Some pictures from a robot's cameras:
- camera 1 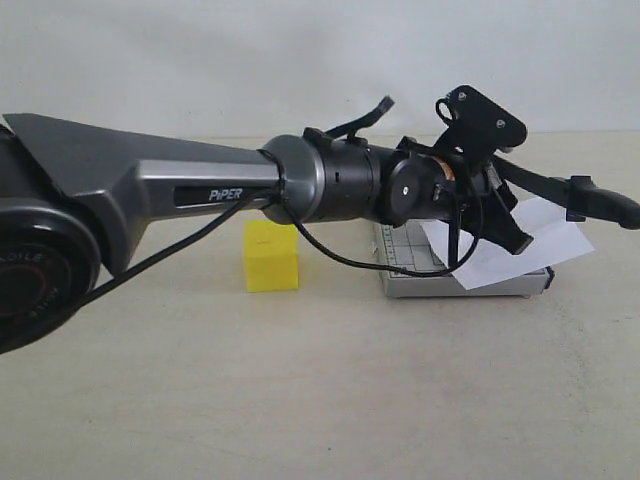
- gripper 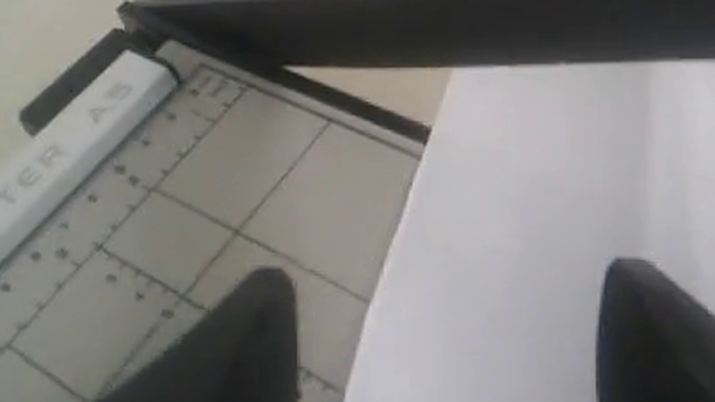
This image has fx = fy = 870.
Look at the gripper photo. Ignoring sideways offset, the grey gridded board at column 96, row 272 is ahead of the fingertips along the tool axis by 92 mm.
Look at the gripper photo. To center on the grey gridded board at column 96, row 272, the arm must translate left.
